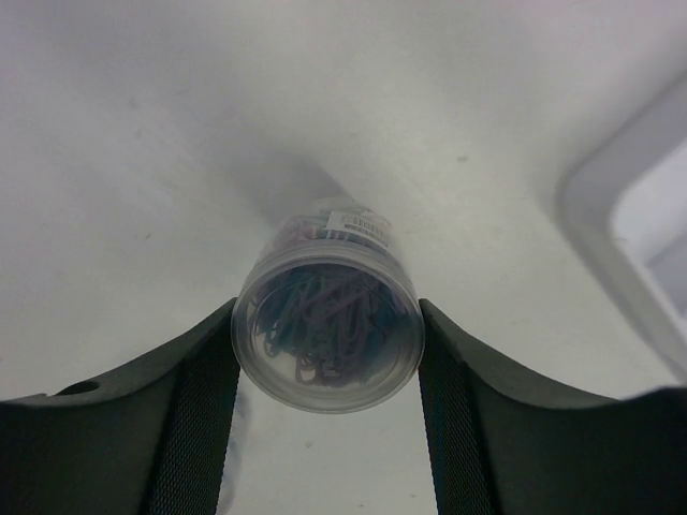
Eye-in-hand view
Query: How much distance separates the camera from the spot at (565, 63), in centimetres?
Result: 20.0 cm
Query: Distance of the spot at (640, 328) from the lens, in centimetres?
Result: 25.0 cm
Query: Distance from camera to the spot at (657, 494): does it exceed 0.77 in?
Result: yes
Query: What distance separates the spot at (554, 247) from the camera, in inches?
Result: 9.1 in
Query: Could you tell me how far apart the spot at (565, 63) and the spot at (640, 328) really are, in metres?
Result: 0.162 m
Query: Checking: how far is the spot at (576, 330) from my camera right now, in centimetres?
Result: 25.1 cm
